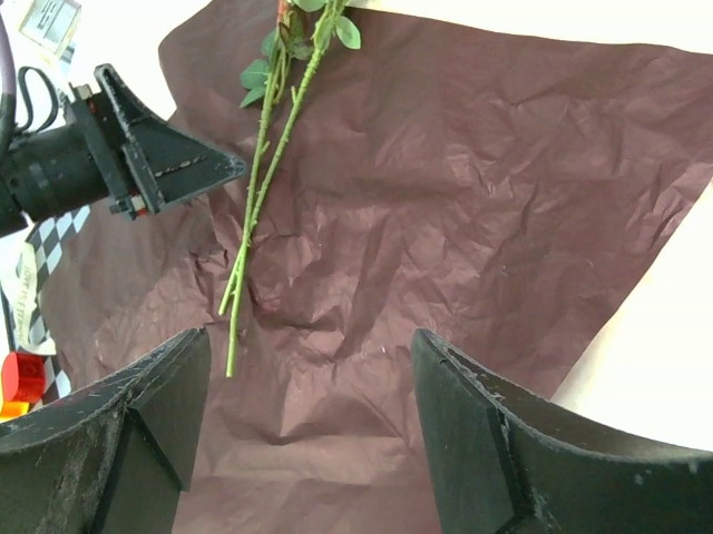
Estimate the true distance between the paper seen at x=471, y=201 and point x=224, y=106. About 28 cm.
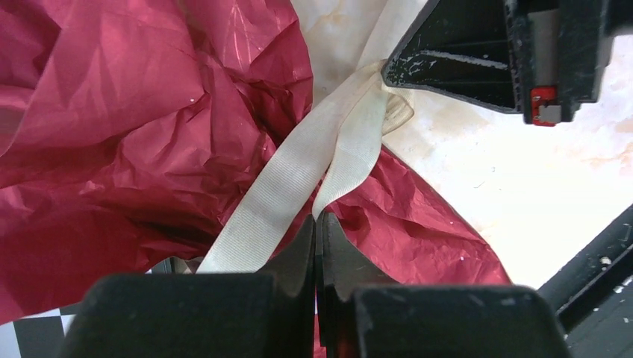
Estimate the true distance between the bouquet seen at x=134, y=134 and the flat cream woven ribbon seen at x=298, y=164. About 7 cm.
